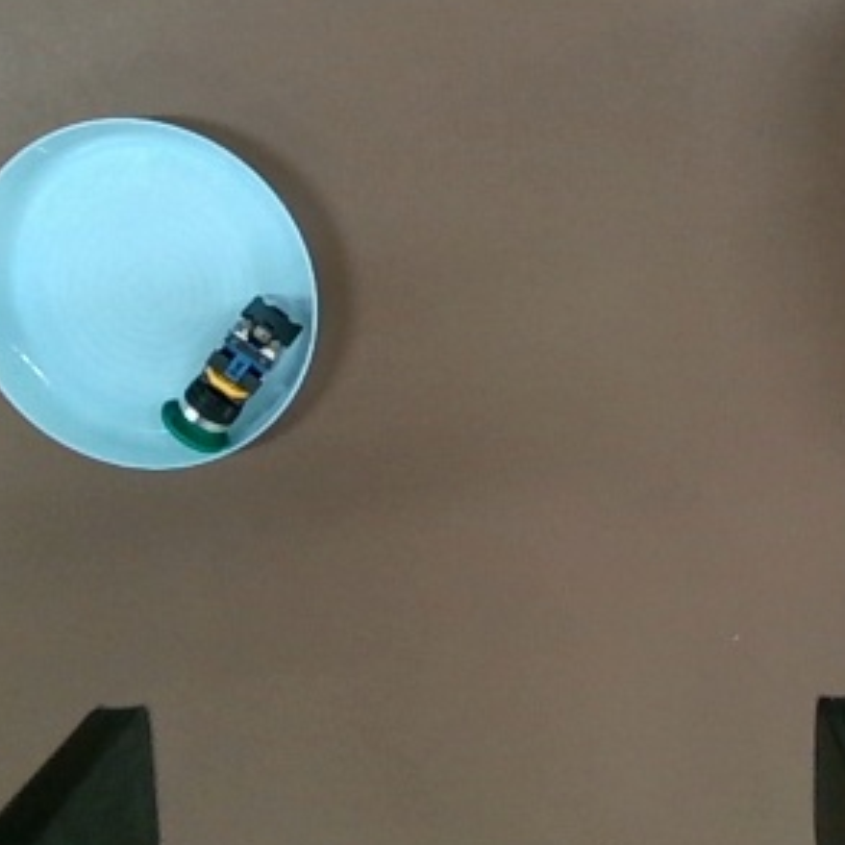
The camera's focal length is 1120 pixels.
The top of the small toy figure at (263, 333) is four centimetres above the table.
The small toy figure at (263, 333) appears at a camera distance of fifty-six centimetres.
